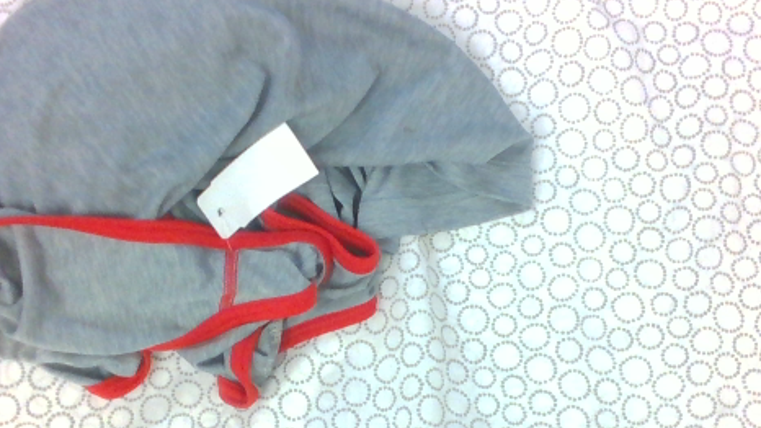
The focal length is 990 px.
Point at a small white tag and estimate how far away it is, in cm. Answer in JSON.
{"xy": [253, 180], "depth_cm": 39.4}
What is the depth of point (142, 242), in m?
0.39
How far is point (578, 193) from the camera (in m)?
0.44
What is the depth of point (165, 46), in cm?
38.3
